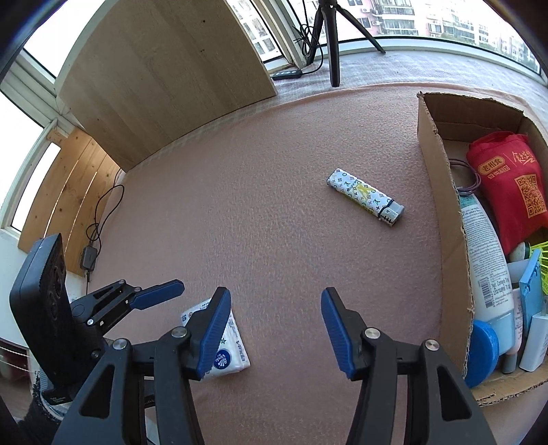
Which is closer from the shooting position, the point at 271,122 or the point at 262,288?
the point at 262,288

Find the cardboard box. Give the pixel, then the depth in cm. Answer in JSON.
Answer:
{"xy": [442, 205], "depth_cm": 13.3}

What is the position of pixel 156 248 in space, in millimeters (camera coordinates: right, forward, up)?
(-196, 311, -17)

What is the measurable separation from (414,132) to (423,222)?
0.123 meters

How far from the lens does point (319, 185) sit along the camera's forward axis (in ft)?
0.727

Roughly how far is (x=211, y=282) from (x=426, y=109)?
0.289m

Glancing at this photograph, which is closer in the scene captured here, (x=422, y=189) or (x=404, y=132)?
(x=422, y=189)

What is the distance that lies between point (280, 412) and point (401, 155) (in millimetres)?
293

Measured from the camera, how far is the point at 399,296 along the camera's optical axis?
150 mm

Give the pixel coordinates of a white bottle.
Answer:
(486, 260)

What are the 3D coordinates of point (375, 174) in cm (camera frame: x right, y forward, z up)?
(10.6, 19.8, 6.7)

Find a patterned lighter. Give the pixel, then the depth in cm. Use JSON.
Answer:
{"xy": [365, 197], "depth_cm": 18.4}

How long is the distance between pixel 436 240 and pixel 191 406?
0.205m

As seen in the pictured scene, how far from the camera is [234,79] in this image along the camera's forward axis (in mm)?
312

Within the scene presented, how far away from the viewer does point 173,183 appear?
14.21 inches

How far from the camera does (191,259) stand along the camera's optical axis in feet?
0.865

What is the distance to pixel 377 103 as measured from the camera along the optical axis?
0.231 metres

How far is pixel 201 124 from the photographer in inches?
16.07

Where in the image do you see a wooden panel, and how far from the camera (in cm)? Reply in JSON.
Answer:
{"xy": [164, 75], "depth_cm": 29.5}

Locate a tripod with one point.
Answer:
[331,38]

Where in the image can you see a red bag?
(503, 185)

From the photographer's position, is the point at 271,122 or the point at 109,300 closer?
the point at 109,300

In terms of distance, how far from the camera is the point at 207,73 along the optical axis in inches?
11.78
